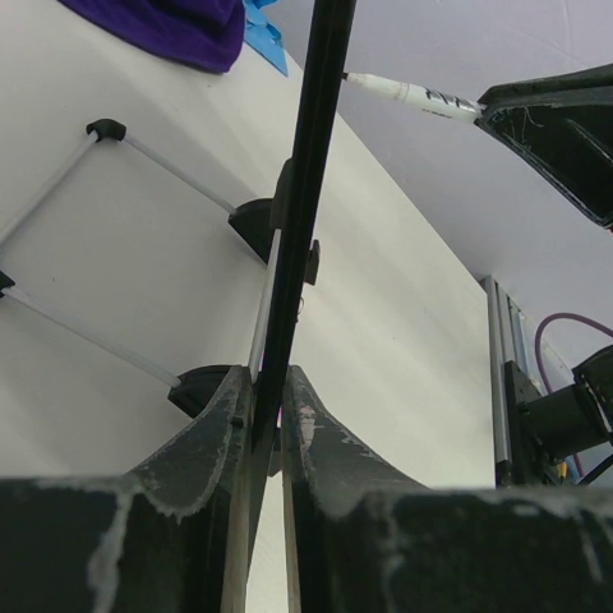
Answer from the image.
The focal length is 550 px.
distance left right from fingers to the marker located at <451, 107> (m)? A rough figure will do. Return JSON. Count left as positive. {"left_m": -0.09}
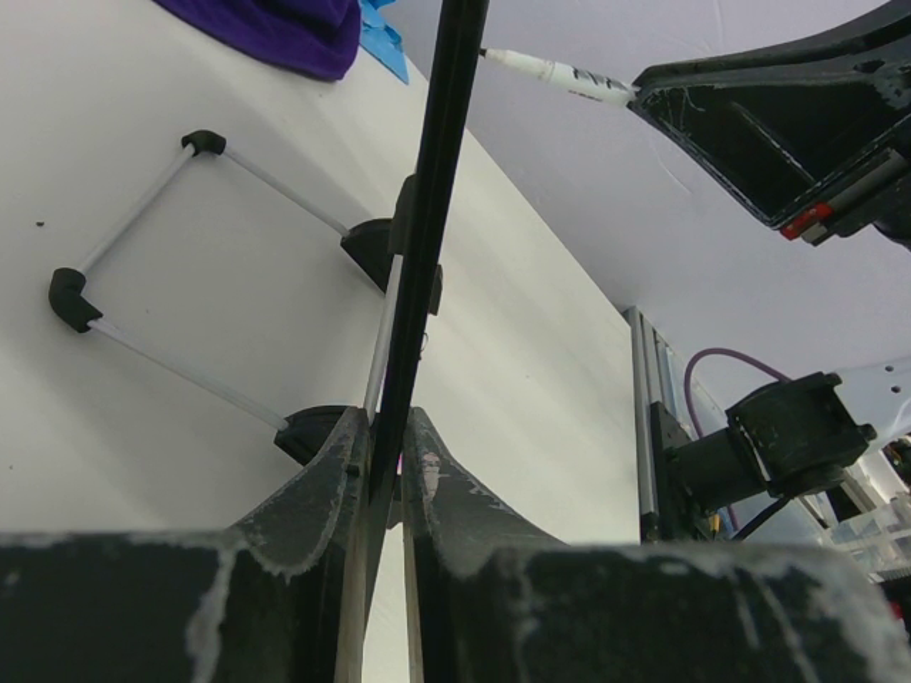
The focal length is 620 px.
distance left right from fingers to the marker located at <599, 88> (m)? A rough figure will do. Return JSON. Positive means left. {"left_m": -0.09}
